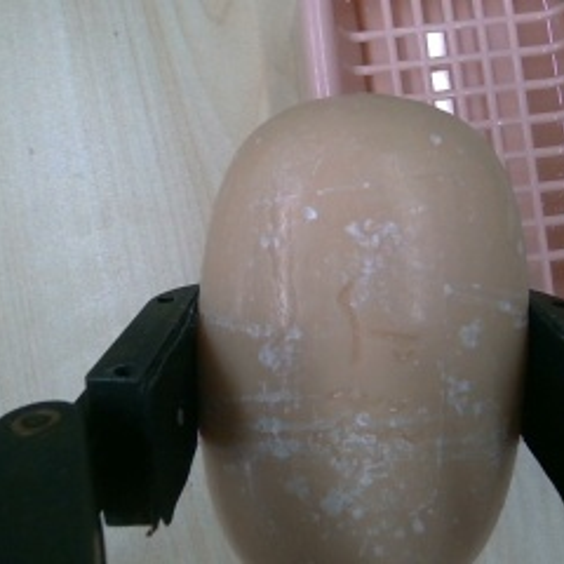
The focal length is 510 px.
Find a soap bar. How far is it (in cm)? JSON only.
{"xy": [363, 301], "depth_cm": 6.8}
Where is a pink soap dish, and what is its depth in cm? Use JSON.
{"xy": [527, 64], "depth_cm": 14.6}
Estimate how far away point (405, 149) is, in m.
0.072
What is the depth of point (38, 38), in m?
0.162
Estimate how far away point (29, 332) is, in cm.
15.9
